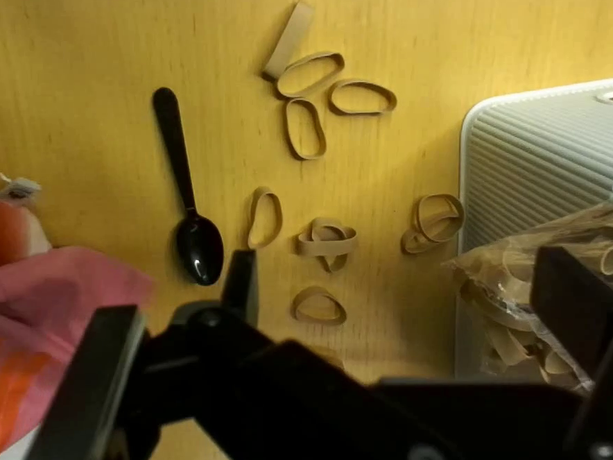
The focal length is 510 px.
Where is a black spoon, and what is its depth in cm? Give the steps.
Pixel: (197, 236)
Edges: (160, 88), (209, 284)
Apparent size = sqrt((209 - 160)^2 + (284 - 88)^2) = 202 px
Physical size ≈ 15.5 cm
Depth = focal length * physical size / apparent size = 510 * 15.5 / 202 = 39.1 cm
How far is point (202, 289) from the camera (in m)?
0.428
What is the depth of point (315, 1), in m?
0.361
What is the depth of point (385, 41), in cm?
38.0
